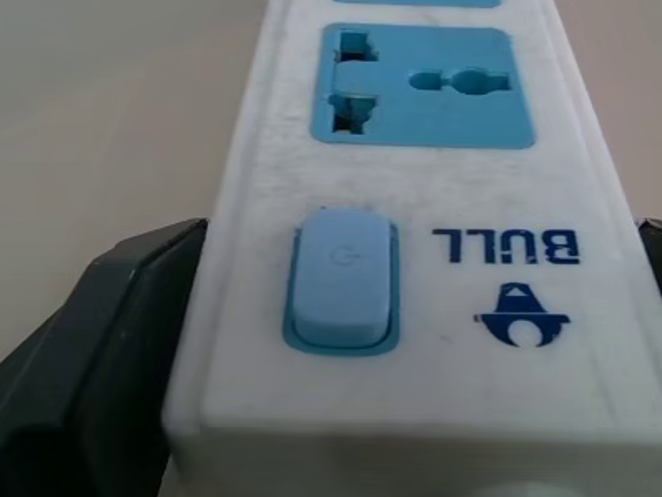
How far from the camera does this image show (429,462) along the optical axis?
0.220 ft

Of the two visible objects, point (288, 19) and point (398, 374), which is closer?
point (398, 374)

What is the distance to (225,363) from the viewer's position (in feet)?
0.224

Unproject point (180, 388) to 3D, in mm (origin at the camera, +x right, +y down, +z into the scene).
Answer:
(-15, 14, 68)

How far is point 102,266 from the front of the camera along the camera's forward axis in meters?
0.078

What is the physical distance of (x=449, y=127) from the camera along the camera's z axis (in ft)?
0.296

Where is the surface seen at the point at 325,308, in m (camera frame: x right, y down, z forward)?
(-0.001, 0.006, 0.069)

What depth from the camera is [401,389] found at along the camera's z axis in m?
0.066

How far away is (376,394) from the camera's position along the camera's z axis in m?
0.066

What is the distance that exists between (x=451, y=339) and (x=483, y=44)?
0.056 metres

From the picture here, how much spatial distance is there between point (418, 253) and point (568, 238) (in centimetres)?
1.8

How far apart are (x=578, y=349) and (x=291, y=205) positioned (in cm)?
3.7

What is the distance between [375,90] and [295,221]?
0.093ft

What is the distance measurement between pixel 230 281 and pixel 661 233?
0.189ft

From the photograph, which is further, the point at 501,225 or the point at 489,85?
the point at 489,85

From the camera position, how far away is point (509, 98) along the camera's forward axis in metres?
0.094

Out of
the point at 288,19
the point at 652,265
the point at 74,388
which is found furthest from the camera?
the point at 288,19

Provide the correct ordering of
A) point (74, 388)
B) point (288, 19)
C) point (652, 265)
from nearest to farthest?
point (74, 388), point (652, 265), point (288, 19)

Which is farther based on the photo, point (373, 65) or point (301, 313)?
point (373, 65)

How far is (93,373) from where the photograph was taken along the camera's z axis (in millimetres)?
64

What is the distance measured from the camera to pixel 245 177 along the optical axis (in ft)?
0.281

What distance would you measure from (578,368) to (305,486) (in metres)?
0.031

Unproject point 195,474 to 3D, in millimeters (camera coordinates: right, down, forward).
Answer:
(-14, 24, 72)
